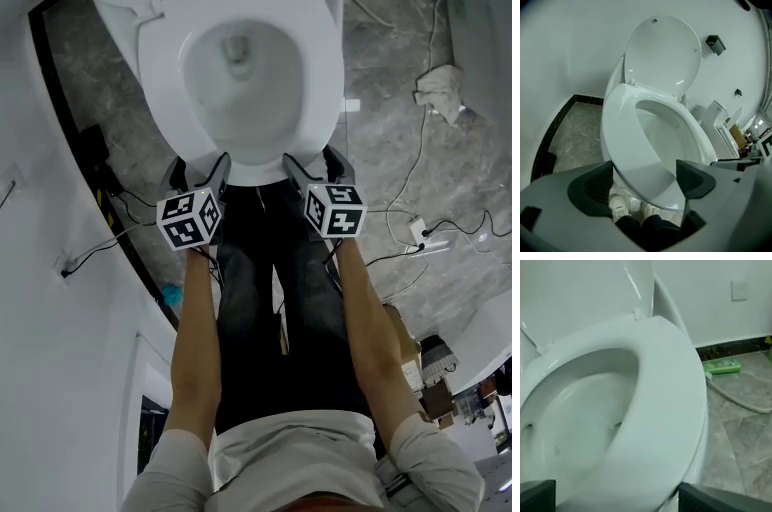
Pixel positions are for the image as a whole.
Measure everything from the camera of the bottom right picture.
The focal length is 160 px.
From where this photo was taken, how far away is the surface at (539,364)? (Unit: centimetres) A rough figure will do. The depth is 32 centimetres.
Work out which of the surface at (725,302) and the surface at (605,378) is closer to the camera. The nearer one is the surface at (605,378).
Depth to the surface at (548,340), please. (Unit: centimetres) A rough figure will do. It's roughly 36 centimetres from the lens.
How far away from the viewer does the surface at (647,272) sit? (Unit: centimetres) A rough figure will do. It's 30 centimetres away.
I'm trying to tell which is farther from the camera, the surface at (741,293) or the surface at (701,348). The more distant is the surface at (701,348).
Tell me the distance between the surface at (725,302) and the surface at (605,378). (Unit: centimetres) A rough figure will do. Just about 67 centimetres.
